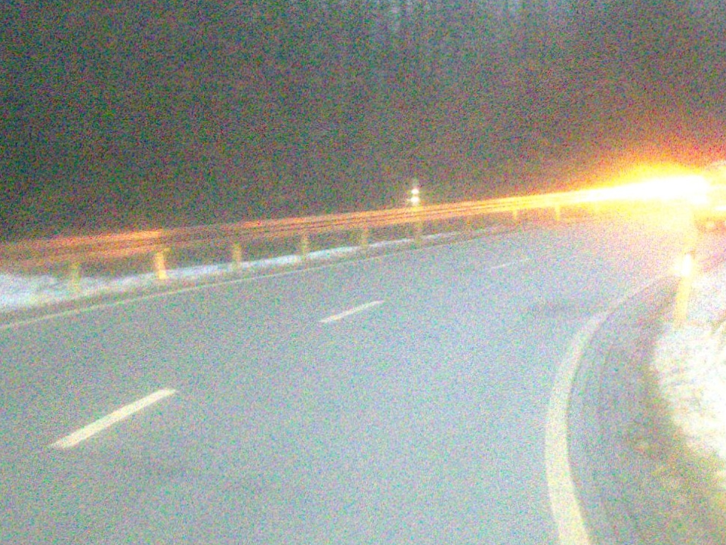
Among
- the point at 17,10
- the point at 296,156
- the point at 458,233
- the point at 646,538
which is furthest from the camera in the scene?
the point at 296,156

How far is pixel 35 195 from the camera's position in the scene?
4733 centimetres

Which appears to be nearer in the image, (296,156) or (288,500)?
(288,500)

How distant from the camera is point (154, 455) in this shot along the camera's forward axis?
1466 centimetres

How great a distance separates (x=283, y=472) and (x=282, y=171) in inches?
1757

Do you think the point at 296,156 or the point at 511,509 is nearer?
the point at 511,509

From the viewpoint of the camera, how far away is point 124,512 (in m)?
12.0

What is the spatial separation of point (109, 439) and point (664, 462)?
11.1 ft

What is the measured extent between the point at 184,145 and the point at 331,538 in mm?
39288

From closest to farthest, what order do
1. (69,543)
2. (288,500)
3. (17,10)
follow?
(69,543) → (288,500) → (17,10)

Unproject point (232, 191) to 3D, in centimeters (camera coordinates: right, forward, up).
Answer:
(-273, 5388, 168)

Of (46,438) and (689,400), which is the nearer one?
(46,438)

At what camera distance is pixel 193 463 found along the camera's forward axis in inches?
555

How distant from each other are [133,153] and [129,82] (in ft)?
7.95

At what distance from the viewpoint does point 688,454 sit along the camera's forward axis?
15.1m

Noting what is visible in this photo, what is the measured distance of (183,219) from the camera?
5054 centimetres

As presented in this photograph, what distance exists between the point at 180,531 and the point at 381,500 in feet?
4.90

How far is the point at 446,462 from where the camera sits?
47.3 feet

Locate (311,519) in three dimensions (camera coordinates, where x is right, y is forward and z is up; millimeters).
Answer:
(-231, 11709, -1109)

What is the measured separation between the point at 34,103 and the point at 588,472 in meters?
34.7

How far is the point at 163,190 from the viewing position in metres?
49.3

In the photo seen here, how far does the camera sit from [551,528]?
1180 cm

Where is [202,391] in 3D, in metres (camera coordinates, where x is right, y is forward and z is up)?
(-1.15, 18.55, -0.84)
